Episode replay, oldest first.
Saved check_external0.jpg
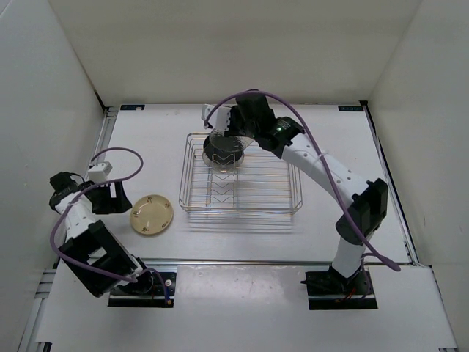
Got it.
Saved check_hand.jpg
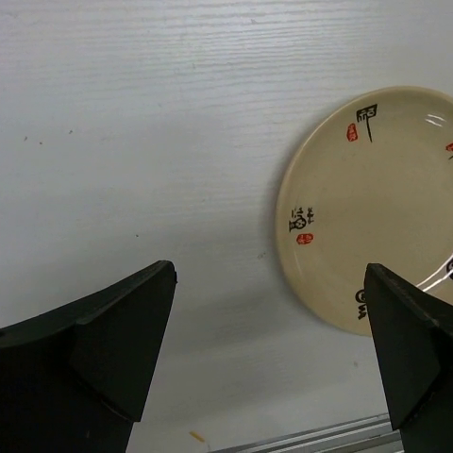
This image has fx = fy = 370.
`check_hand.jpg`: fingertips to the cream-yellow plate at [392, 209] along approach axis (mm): 77
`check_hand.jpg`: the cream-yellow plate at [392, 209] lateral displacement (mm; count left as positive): -75
